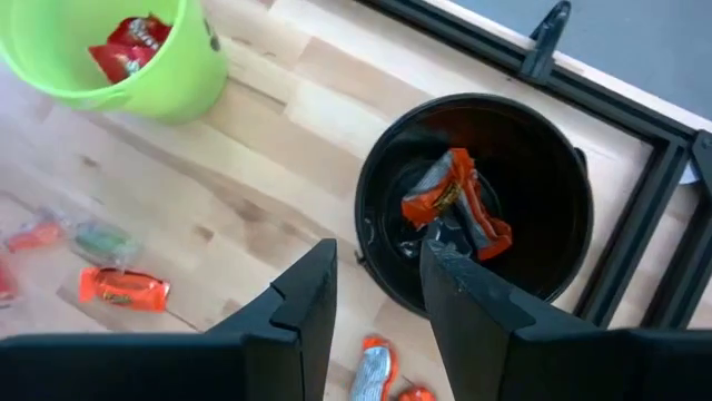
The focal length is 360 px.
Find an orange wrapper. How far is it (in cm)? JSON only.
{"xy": [131, 290], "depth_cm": 33.2}
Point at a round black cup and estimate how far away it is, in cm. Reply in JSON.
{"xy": [530, 163], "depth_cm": 26.8}
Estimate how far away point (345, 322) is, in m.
0.332
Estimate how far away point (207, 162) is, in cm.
35.9
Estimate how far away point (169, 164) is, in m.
0.361
